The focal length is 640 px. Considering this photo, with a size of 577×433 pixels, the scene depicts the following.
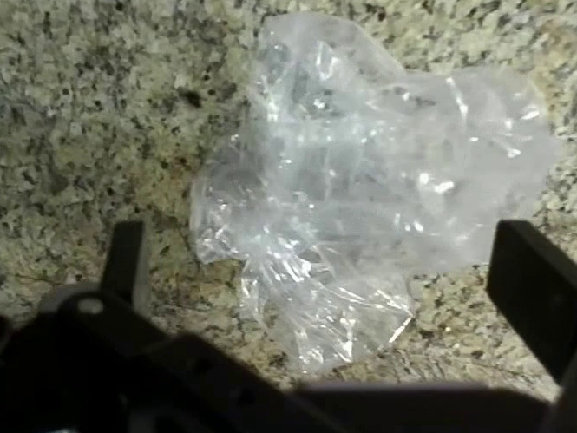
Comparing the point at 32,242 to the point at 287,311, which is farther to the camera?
the point at 32,242

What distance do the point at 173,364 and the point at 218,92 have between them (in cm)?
28.8

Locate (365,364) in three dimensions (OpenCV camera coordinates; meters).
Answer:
(0.052, 0.102, 0.457)

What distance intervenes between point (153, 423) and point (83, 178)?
31.1 cm

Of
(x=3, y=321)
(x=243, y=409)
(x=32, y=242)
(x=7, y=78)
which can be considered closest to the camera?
(x=243, y=409)

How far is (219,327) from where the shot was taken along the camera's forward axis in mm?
433

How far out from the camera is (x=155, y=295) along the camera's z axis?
43.2 centimetres

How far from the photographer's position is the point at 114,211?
396 mm

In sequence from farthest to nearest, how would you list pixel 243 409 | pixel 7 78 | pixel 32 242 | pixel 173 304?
1. pixel 173 304
2. pixel 32 242
3. pixel 7 78
4. pixel 243 409

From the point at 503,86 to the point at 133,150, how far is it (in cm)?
21.6

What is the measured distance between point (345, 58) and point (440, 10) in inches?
2.16

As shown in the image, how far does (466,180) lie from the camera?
14.97 inches

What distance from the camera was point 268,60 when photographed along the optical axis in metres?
0.349

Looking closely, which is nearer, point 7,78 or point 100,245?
point 7,78

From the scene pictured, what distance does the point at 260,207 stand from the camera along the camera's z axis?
0.324 metres

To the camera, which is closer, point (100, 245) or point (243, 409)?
point (243, 409)

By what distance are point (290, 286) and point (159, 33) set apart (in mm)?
157

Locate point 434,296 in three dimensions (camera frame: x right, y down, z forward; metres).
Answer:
(0.095, 0.053, 0.446)

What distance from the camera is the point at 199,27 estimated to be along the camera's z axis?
343 mm

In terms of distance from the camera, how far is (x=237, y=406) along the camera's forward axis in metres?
0.085

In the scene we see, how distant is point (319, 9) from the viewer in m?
0.344

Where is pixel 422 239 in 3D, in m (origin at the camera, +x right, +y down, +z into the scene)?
(0.076, 0.013, 0.384)

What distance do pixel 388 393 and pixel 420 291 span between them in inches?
13.80
